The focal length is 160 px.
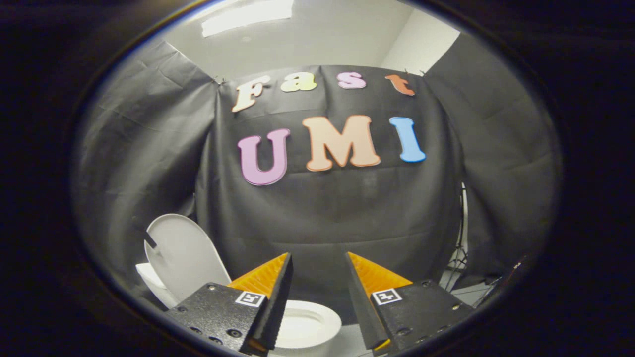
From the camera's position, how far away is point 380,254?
62.1 cm

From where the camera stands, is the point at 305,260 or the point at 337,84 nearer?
the point at 305,260

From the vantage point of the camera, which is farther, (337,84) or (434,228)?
(337,84)

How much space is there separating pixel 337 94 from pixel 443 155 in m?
0.76

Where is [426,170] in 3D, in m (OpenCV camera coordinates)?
(0.547, -0.072, 0.707)

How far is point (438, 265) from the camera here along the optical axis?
1.978 ft

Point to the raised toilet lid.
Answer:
[183,256]

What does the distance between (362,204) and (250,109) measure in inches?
34.74

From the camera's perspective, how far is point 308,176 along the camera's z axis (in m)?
0.70

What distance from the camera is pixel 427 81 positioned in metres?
0.88

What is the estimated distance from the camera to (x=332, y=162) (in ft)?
2.34

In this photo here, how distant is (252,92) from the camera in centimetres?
84.4

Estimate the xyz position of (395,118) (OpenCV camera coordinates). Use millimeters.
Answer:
(419, -421, 777)

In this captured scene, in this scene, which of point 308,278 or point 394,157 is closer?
point 308,278

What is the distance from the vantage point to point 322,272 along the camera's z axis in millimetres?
600

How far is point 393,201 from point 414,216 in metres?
0.15

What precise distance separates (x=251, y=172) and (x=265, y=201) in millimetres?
174

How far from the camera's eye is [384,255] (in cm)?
62.0

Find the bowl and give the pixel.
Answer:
[307,324]
